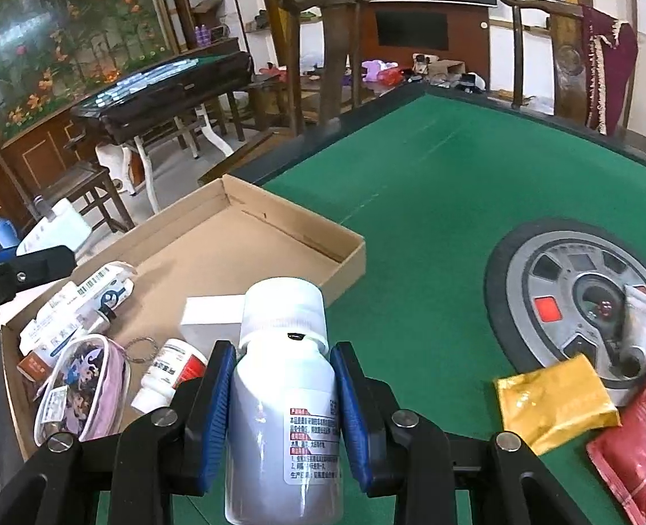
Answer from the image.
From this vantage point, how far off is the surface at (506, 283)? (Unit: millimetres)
268 mm or so.
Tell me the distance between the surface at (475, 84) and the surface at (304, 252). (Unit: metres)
It comes to 1.936 m.
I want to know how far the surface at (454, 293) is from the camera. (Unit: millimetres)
Its depth is about 270 mm.
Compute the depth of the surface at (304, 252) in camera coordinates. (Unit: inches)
I'd estimate 12.6 in.
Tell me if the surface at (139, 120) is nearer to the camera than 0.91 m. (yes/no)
No.
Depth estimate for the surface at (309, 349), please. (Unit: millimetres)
104 mm or so.
